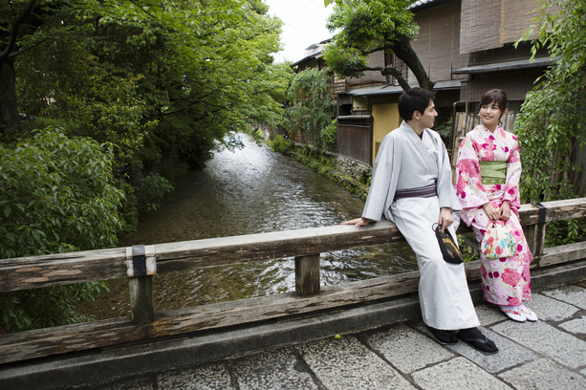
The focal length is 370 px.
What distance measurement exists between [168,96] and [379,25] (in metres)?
6.07

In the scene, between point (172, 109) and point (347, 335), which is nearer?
point (347, 335)

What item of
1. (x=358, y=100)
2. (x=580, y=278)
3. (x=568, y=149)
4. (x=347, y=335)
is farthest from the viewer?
(x=358, y=100)

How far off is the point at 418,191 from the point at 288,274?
16.4ft

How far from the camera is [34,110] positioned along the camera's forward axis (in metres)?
7.42

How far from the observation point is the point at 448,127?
1154cm

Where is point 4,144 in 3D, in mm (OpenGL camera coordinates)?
(-3114, 542, -4047)

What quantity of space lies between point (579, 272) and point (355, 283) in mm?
2426

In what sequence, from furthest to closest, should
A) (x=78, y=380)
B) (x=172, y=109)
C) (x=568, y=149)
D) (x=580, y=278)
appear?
1. (x=172, y=109)
2. (x=568, y=149)
3. (x=580, y=278)
4. (x=78, y=380)

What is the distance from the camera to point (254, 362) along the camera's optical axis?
2478 millimetres

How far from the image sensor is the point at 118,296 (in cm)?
668

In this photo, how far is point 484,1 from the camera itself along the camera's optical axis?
28.3ft

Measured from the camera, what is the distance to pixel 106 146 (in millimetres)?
7438

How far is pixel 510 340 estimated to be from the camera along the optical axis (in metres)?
2.65

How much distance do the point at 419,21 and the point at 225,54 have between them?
737 cm

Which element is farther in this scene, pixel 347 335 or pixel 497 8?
pixel 497 8

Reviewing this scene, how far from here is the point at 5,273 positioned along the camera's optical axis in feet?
6.93

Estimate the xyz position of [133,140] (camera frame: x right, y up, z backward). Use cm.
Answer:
(-332, 115, -778)

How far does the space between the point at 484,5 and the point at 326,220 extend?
6.72 metres

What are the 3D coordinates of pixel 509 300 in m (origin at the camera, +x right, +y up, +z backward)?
(1.74, -0.85, -2.97)

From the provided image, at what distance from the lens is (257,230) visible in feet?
32.9

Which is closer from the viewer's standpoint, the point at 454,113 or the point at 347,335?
the point at 347,335

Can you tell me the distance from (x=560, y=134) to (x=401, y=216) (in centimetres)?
319
